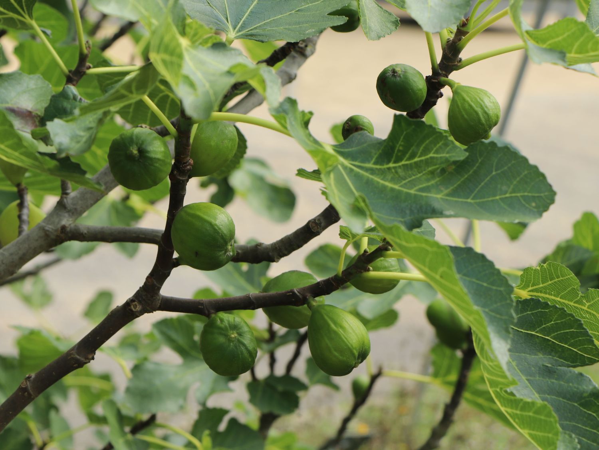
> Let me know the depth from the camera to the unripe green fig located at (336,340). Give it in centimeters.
58.5 cm
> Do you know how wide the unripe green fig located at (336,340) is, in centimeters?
3.8 cm
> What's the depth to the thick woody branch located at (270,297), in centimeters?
61.2 cm
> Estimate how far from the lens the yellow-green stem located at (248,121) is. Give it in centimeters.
52.2 cm
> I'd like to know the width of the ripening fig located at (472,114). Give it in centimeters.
3.4 cm
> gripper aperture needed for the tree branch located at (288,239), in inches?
0.5 in
